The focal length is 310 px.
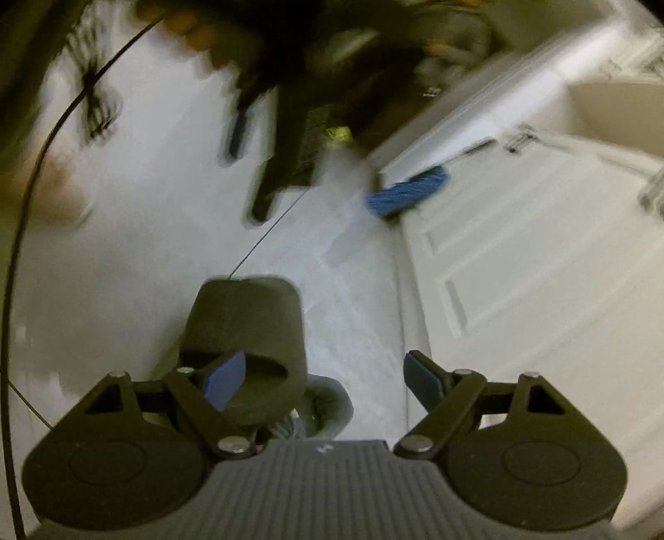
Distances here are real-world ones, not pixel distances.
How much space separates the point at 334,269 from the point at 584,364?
55.4 centimetres

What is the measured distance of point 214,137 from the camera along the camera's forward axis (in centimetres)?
63.5

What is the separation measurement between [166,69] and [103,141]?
48.8 centimetres

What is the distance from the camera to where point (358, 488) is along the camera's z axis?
0.139ft

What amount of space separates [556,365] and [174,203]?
624 millimetres

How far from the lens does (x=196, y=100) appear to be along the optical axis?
2.229ft

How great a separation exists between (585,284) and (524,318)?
137 mm

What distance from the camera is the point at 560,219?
22.61 inches

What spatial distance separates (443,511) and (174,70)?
99.8cm

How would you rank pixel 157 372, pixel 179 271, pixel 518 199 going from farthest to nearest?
pixel 518 199
pixel 179 271
pixel 157 372

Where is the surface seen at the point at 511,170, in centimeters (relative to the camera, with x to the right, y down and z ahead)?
(66.0, -39.1, 92.3)

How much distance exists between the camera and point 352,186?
1433 millimetres

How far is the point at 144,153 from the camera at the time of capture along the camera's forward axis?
40.6 cm

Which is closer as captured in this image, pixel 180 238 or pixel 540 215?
pixel 180 238

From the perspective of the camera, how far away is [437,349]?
62.1 cm

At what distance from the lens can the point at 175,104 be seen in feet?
1.88

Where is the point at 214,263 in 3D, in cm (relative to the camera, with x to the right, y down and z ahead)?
(-15.3, -2.4, 41.1)

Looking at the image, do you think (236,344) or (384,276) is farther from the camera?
(384,276)

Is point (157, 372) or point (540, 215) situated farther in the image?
point (540, 215)

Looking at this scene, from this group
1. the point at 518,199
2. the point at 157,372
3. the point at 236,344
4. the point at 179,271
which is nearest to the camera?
the point at 236,344

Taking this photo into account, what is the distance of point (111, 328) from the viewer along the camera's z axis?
0.24 m

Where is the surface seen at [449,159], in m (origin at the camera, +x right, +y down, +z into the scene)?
(0.614, -0.604, 1.400)

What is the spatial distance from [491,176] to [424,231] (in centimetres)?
34.1
